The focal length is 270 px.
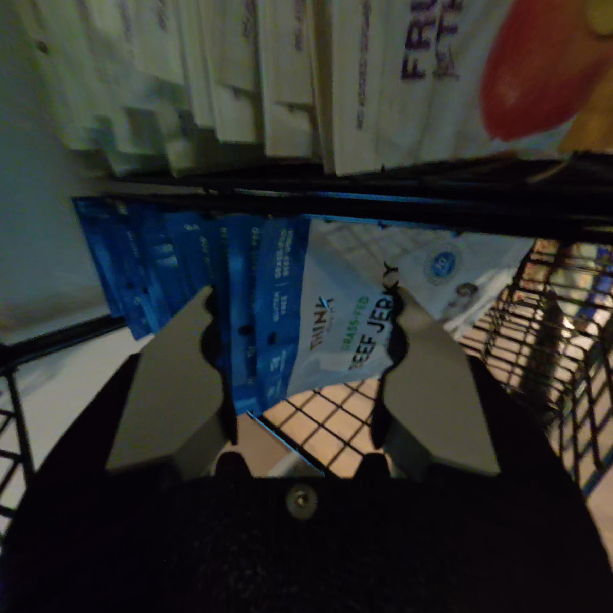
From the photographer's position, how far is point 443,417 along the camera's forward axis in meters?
0.069

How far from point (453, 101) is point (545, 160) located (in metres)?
0.058

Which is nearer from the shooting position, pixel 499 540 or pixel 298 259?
pixel 499 540

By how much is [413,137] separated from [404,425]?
4.24 inches

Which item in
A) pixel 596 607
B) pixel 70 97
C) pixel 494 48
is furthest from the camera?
pixel 70 97

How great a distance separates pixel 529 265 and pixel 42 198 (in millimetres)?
454

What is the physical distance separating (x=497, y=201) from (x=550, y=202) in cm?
1.0

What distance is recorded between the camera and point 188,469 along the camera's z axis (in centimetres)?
6.2

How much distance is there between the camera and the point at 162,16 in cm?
11.1

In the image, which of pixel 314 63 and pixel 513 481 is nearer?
pixel 513 481

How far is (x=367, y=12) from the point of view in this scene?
0.091 m

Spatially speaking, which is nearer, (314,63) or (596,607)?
(596,607)

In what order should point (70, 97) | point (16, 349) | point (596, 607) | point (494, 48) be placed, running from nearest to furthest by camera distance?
point (596, 607) → point (494, 48) → point (70, 97) → point (16, 349)

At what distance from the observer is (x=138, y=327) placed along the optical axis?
28.5 centimetres

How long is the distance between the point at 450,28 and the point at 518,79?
0.112 ft

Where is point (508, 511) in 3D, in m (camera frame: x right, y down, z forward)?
(0.039, 0.039, 0.051)

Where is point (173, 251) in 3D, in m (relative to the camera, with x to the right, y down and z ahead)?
(-0.079, -0.032, 0.162)

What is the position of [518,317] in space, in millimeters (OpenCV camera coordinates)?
(154, 9, 200)

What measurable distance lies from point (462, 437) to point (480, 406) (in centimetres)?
1.3

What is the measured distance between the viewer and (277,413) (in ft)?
2.044

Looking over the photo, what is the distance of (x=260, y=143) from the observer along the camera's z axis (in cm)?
12.3

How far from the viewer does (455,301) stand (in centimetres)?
16.0

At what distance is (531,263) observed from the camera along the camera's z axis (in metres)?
0.186
